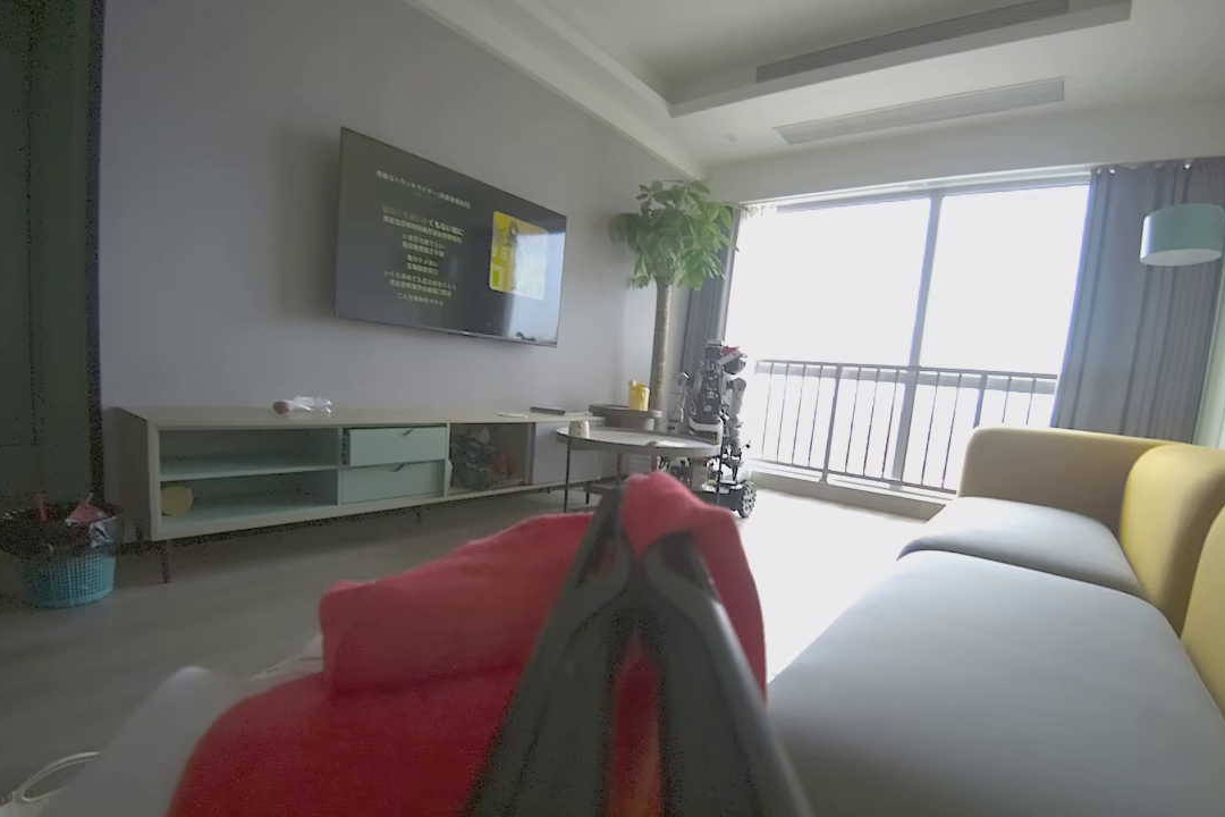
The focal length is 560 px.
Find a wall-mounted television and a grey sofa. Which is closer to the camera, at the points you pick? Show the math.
Wall-mounted television: at (448, 239), depth: about 259.7 cm
Grey sofa: at (993, 658), depth: about 82.7 cm
Compare the depths: 82.7 < 259.7
Closer: grey sofa
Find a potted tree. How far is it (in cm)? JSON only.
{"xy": [675, 243], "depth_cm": 350.8}
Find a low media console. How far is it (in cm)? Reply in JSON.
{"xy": [335, 454], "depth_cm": 203.0}
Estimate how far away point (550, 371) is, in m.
3.313
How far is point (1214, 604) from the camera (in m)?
1.008
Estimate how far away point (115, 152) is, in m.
1.705
